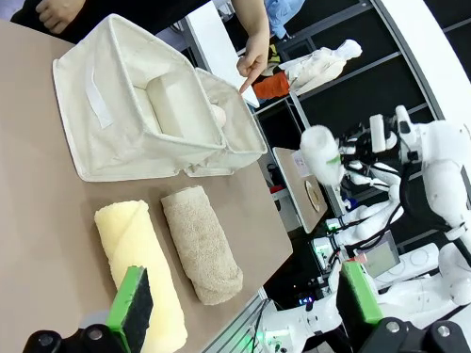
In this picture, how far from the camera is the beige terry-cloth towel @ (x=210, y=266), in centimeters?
~55.9cm
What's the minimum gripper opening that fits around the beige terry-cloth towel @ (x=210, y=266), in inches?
~3.4in
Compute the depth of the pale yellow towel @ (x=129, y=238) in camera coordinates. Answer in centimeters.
~41.7cm
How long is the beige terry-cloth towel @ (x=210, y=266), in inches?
~8.0in
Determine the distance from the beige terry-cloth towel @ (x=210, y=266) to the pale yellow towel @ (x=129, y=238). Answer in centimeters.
~18.3cm
